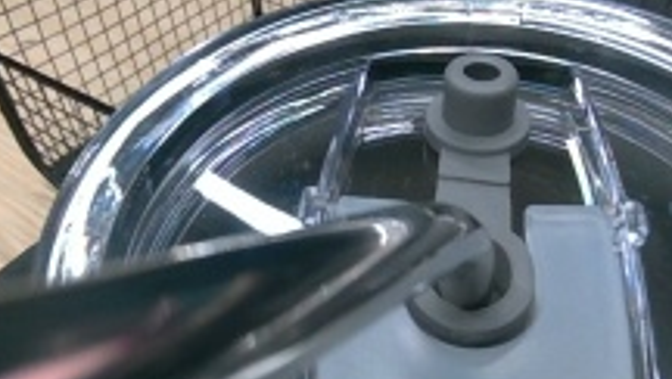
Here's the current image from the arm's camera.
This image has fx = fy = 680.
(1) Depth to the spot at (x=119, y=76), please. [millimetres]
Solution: Around 503 mm.
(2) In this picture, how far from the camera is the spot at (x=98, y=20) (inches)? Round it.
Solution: Somewhere near 22 in.
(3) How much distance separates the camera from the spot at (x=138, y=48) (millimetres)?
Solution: About 527 mm from the camera.
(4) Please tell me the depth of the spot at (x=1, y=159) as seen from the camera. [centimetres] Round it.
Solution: Around 44 cm.
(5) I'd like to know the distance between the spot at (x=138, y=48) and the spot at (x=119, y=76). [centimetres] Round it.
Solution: roughly 3 cm
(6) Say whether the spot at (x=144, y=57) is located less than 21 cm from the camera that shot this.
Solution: no
